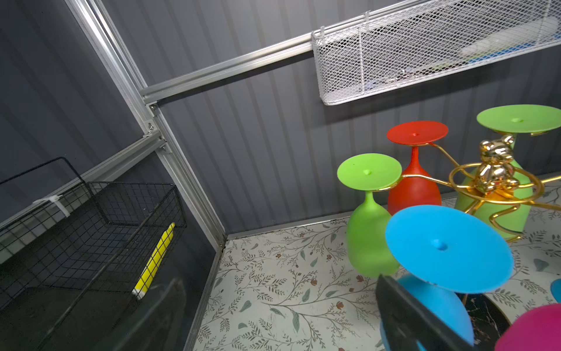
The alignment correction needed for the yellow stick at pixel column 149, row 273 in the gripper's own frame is 17.3cm left and 13.8cm down.
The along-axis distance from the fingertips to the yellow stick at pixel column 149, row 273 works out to 12.0cm.
